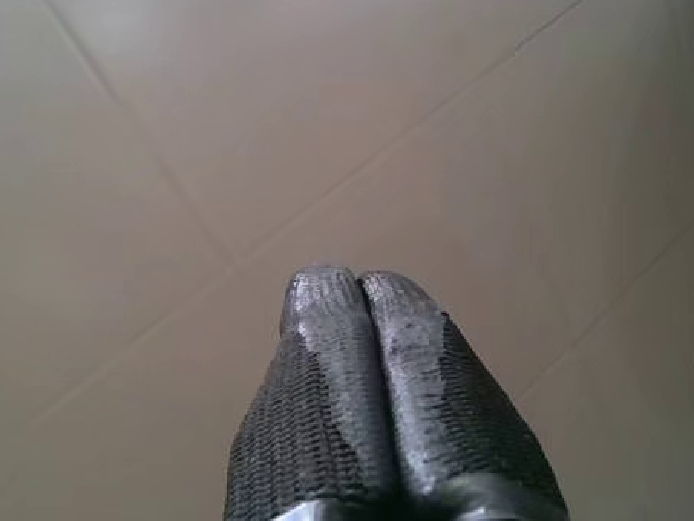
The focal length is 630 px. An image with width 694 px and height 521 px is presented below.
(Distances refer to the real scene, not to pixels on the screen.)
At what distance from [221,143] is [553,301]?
27.6 cm

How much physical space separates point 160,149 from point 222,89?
0.042m

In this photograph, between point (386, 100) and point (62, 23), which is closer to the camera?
point (62, 23)

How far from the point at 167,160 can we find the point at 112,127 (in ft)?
0.095

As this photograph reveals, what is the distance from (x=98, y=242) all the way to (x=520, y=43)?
26.8 cm

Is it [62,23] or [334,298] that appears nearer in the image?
[334,298]

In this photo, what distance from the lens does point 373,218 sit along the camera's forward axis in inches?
13.94

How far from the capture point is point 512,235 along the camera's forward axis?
414 millimetres

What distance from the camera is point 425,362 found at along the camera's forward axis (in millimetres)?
67

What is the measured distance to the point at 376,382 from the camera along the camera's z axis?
65 mm

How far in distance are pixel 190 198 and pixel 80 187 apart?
51 mm

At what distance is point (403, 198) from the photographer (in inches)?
14.22

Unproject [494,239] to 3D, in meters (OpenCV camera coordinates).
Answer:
(0.095, -0.014, 0.407)

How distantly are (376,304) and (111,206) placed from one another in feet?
0.777

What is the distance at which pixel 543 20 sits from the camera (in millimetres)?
379

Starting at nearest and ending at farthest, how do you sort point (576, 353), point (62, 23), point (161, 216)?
1. point (62, 23)
2. point (161, 216)
3. point (576, 353)

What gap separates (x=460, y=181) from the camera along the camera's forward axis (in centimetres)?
37.9

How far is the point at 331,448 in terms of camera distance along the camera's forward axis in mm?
58

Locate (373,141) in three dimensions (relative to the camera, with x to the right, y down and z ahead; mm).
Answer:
(14, -66, 341)

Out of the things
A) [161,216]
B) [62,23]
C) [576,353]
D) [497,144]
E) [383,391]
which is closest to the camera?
[383,391]

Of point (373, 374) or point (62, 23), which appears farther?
point (62, 23)

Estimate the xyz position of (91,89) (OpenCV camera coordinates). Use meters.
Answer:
(-0.112, -0.075, 0.264)

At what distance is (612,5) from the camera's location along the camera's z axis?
0.405m
